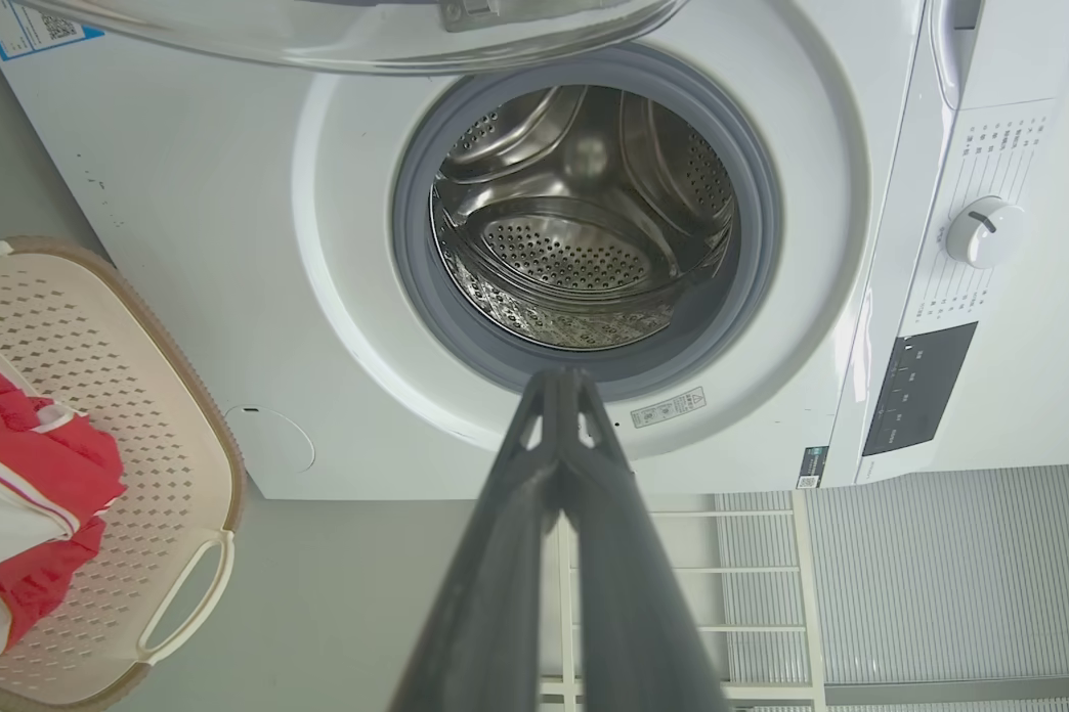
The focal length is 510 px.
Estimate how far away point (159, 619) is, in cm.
40.0
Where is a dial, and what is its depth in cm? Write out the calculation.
Location: (984, 236)
Opposite edges: (971, 265), (1001, 198)
Size in pixels = sqrt((1001 - 971)**2 + (265 - 198)**2) = 73 px
Real size ~ 5.6 cm
Distance = focal length * real size / size in pixels = 510 * 5.6 / 73 = 39.1 cm
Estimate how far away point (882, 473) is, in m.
0.574
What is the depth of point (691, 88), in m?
0.382
